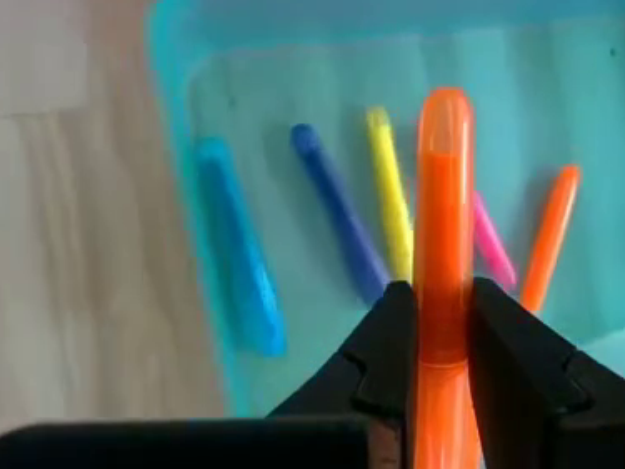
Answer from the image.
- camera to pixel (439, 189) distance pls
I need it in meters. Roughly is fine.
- ~0.10 meters
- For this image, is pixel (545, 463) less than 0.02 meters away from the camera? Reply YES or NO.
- NO
